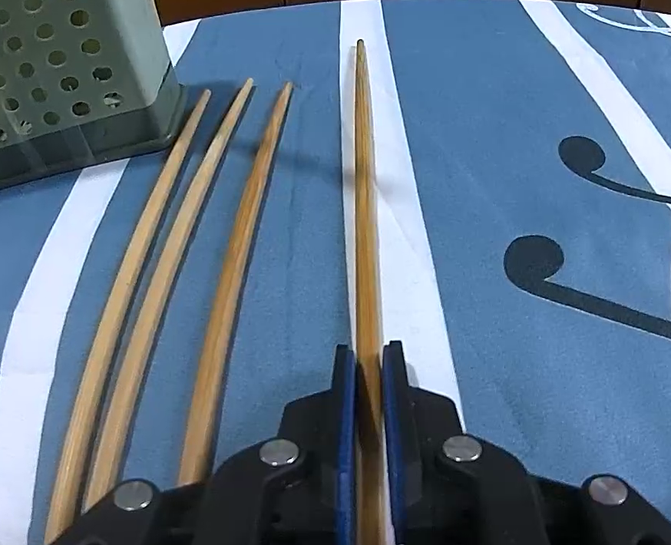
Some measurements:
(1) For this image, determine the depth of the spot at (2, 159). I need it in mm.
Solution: 201mm
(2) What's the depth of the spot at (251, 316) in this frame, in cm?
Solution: 14.9cm
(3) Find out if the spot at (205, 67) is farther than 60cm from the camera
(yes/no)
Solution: No
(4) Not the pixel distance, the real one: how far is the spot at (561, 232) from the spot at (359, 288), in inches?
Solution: 3.0in
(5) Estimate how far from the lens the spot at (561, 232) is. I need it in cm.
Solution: 15.6cm
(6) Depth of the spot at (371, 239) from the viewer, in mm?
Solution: 159mm
